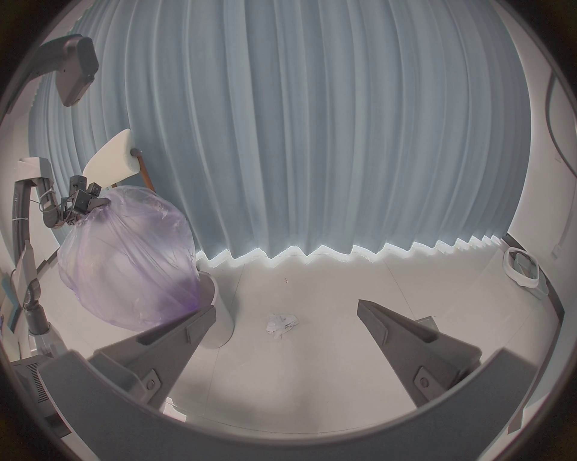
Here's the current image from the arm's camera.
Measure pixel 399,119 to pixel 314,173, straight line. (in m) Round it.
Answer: 0.43 m
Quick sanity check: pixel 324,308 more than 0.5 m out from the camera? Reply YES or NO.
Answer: YES
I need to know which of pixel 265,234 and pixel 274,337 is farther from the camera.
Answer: Pixel 265,234
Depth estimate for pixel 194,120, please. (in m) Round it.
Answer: 0.45 m
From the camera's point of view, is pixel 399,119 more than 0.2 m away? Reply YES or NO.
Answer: YES
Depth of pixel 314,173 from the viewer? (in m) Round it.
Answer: 0.60 m
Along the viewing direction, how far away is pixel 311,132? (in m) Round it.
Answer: 0.51 m
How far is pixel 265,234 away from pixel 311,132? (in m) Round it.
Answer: 0.49 m
